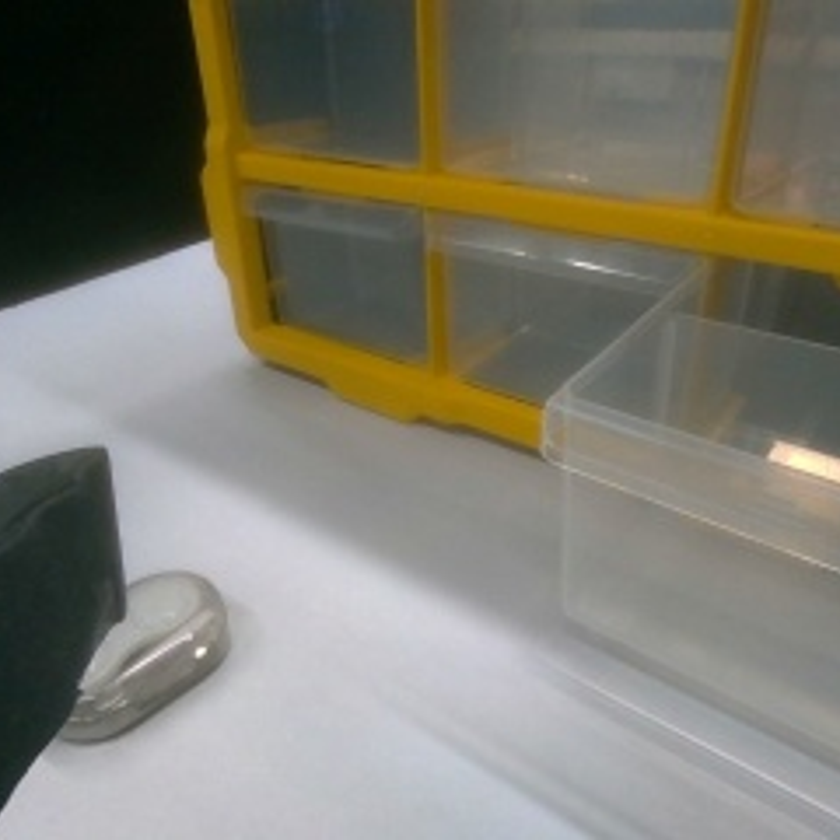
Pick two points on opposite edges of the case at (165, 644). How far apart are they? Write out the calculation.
Real size ≈ 5.4 cm
Edge pixels: (119, 733), (200, 578)
Size in pixels = √((200 - 119)² + (733 - 578)²) = 175 px
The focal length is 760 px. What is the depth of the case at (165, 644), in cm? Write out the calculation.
Distance from the camera = focal length × real size / size in pixels = 760 × 5.4 / 175 = 23.5 cm
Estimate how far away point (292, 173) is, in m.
0.363
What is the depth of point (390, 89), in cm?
32.2
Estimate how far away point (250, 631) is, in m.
0.265
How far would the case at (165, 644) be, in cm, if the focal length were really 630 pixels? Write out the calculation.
Distance from the camera = focal length × real size / size in pixels = 630 × 5.4 / 175 = 19.4 cm
